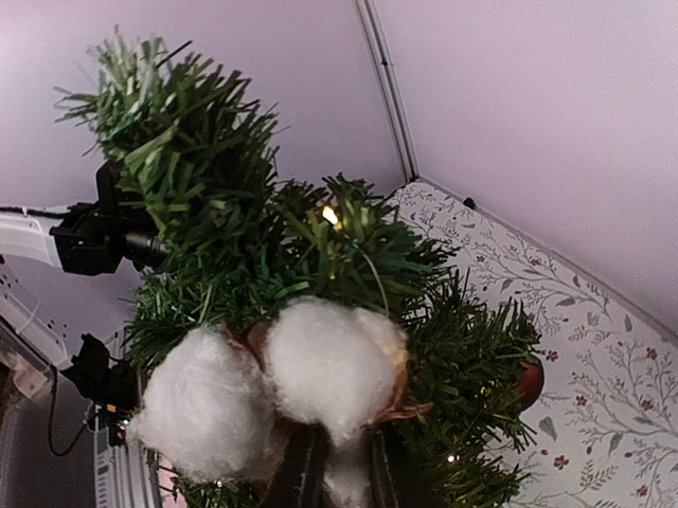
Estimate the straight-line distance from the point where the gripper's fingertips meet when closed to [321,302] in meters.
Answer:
0.040

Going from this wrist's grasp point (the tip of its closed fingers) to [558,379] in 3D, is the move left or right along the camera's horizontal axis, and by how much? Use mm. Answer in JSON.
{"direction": "right", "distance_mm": 267}

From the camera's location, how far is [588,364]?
1.207 ft

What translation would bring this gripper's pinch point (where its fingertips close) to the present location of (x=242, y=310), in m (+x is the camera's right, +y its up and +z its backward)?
(-0.032, 0.034, -0.014)

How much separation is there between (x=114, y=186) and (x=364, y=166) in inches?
23.45

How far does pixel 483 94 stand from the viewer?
51.2cm

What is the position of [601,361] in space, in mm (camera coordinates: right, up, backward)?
(331, -139, -363)

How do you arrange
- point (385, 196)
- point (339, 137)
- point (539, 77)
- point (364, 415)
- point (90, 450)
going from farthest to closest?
point (385, 196) > point (339, 137) > point (90, 450) > point (539, 77) > point (364, 415)

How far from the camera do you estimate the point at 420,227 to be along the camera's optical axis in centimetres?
68.0

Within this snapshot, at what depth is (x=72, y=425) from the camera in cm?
53.2

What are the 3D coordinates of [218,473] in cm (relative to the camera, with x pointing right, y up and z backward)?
(-3.2, -5.7, -7.8)

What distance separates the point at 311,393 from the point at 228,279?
0.143 feet

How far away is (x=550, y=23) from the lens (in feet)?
1.079

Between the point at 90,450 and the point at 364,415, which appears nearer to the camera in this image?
the point at 364,415

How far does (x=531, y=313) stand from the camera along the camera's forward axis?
457 mm

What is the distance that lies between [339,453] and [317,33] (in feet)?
2.374

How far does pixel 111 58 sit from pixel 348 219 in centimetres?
9.2

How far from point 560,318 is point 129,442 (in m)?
0.701

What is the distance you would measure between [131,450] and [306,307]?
590 mm

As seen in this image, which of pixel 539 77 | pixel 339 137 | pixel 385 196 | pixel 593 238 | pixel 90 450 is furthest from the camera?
pixel 385 196

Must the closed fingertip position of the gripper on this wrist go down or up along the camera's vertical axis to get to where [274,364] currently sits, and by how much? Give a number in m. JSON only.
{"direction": "up", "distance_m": 0.024}

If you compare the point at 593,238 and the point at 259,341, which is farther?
the point at 593,238

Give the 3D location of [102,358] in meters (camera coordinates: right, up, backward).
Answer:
(-0.401, -0.179, -0.499)

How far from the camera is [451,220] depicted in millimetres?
666

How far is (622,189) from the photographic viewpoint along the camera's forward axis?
362 mm

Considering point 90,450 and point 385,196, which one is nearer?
point 90,450

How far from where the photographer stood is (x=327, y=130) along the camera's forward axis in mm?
735
